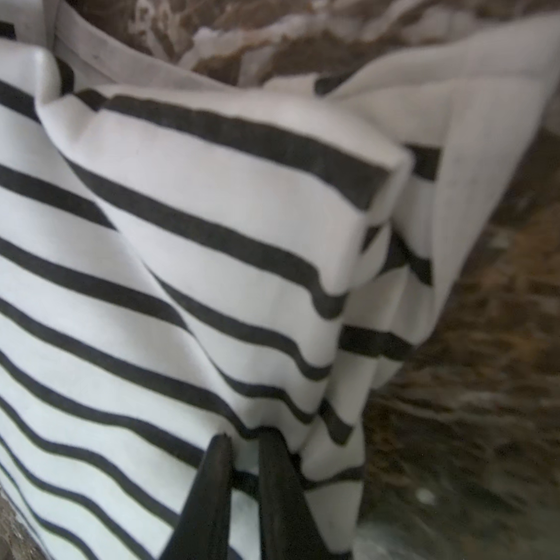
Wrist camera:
The lateral and vertical move bringing the gripper in line with the cloth at 179,254 is 0.015 meters to the left and 0.054 meters up.
In the pointing direction, the distance still to close between the jaws and the cloth at 179,254 is 0.009 meters.
